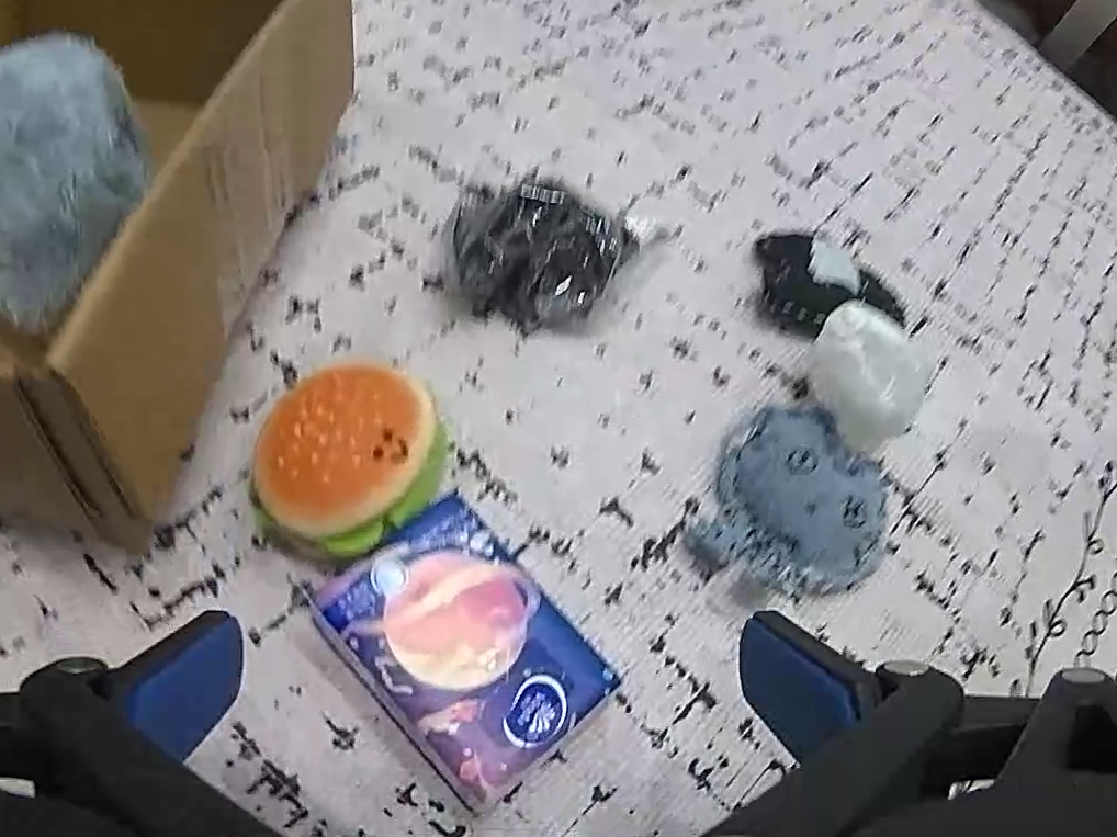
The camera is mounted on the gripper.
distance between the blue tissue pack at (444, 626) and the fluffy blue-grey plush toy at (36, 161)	17.4 centimeters
